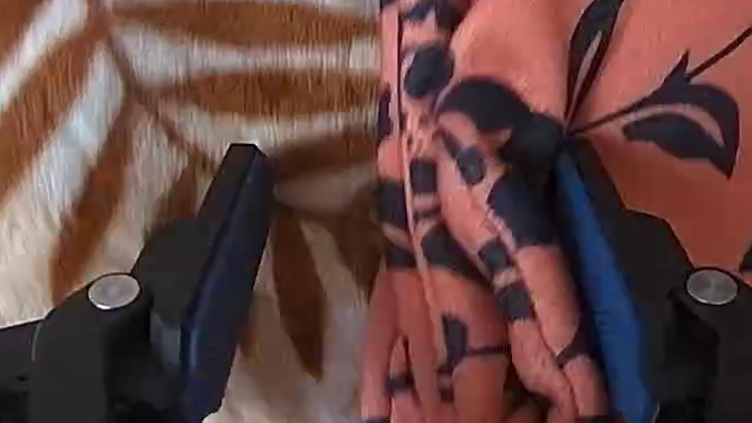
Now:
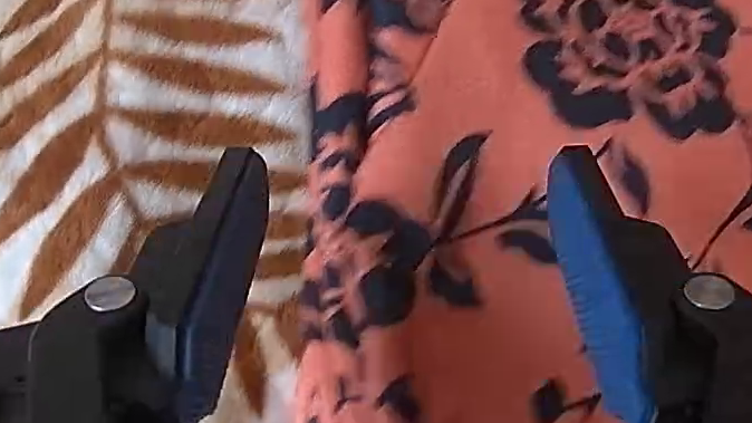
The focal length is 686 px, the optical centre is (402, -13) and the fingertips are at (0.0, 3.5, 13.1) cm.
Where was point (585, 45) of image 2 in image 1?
out of view
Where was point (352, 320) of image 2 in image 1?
[463, 240]
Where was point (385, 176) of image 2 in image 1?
[498, 44]
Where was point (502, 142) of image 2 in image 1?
out of view
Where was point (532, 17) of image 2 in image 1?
out of view
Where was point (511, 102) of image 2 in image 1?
out of view
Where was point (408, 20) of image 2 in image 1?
out of view
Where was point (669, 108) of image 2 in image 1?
out of view
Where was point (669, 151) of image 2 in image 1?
out of view
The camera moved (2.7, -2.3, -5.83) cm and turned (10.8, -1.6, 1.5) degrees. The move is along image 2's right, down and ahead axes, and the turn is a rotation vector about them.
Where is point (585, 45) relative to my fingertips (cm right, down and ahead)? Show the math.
Same point in image 1: out of view, so can't triangulate
Estimated depth ≈ 19.7 cm
Right of the camera = (x - centre x) · depth / focal length = (585 - 402) · 19.7 / 686 = 5.3 cm
Down from the camera = (y - centre y) · depth / focal length = (45 - (-13)) · 19.7 / 686 = 1.7 cm
From the fingertips = (right, down, depth) - fingertips = (5.3, 1.7, 19.7) - (0.0, 3.5, 13.1) = (5.3, -1.8, 6.6) cm
Would the fingertips close on that exact spot? no
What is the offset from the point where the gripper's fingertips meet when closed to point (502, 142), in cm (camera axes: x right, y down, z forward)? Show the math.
Same point in image 1: out of view, so can't triangulate
Estimated depth ≈ 17.4 cm
Right of the camera = (x - centre x) · depth / focal length = (502 - 402) · 17.4 / 686 = 2.5 cm
Down from the camera = (y - centre y) · depth / focal length = (142 - (-13)) · 17.4 / 686 = 3.9 cm
From the fingertips = (right, down, depth) - fingertips = (2.5, 3.9, 17.4) - (0.0, 3.5, 13.1) = (2.5, 0.4, 4.3) cm
Would the fingertips close on that exact spot? no
